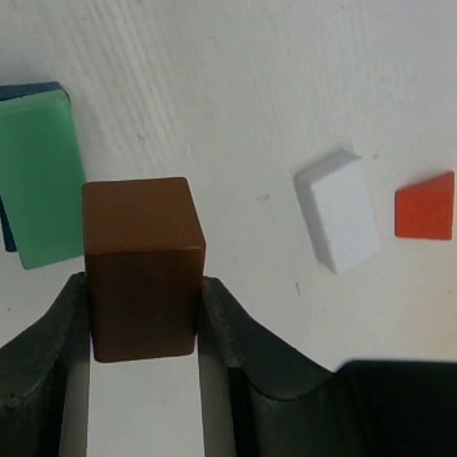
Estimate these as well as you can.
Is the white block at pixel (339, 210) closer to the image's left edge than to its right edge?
no
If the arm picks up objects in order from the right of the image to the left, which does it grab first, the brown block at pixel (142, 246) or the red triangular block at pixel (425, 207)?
the red triangular block
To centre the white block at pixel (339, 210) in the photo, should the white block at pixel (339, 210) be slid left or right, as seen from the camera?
left
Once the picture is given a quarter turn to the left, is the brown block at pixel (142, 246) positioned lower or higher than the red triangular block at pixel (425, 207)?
lower
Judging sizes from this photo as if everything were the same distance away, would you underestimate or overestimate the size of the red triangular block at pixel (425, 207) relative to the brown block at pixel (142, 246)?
underestimate
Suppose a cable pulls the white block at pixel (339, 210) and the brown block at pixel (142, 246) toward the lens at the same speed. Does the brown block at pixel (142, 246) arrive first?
yes
